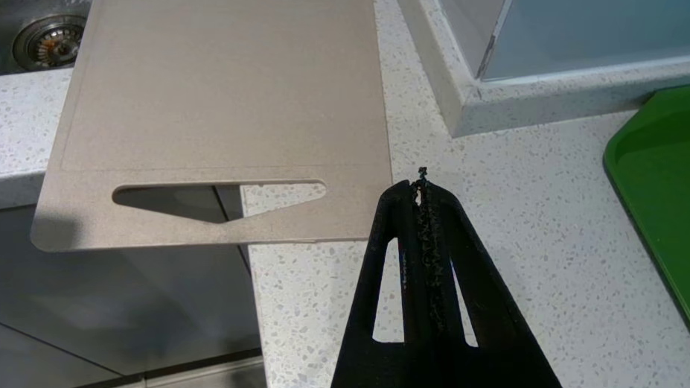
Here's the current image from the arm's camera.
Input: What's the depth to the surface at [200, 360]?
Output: Around 105.6 centimeters
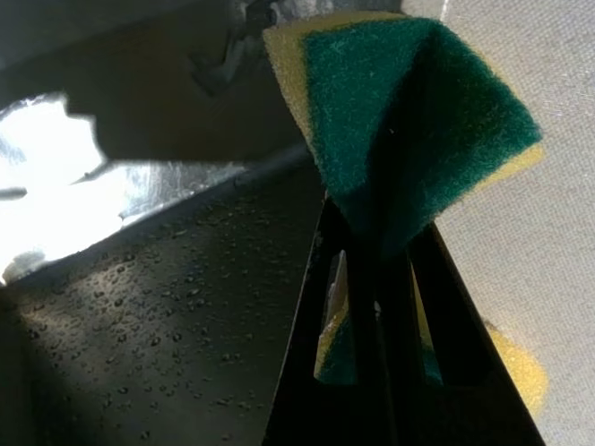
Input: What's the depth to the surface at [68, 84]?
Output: Around 30.9 centimeters
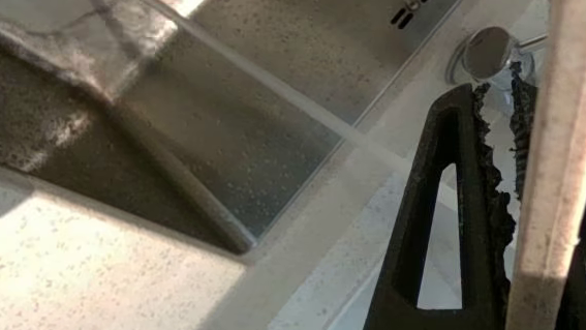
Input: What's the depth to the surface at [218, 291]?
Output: Around 53.0 centimeters
